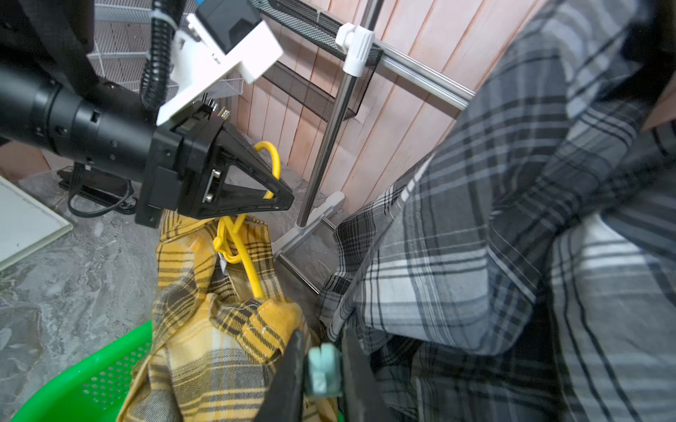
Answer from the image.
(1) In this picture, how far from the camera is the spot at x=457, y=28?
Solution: about 43.7 centimeters
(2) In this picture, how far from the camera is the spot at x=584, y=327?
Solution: about 12.6 centimeters
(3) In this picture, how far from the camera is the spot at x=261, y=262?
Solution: about 28.2 centimeters
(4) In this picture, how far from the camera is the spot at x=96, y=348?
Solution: about 34.5 centimeters
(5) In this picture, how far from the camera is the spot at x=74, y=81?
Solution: about 13.5 centimeters
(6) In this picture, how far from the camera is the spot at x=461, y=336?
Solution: about 14.2 centimeters
